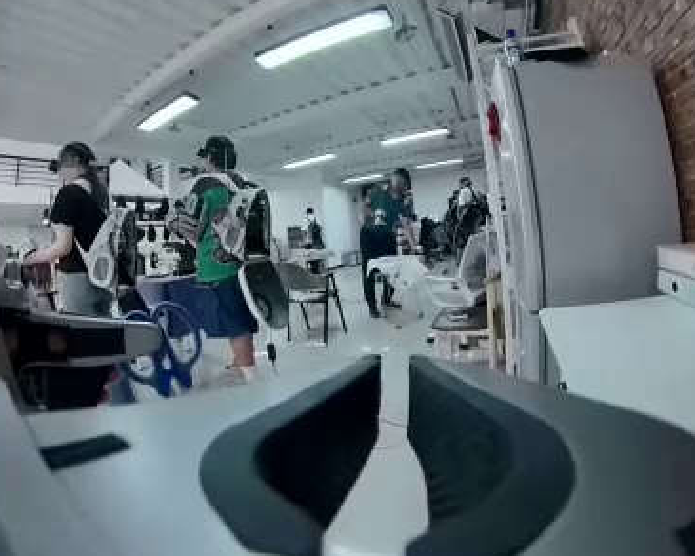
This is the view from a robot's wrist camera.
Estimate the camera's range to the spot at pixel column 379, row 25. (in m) Somewhere near 1.60 metres.
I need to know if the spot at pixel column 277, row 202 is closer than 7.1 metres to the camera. Yes
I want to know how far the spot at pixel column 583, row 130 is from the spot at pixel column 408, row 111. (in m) ~3.56 metres
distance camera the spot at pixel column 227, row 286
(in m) About 1.66 metres.
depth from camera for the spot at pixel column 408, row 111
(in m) Approximately 3.60 metres.
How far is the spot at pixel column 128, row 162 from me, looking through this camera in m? The camera is 4.04 metres from the spot at pixel column 128, row 162.
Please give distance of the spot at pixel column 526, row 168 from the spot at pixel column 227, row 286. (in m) It's about 1.60 metres.
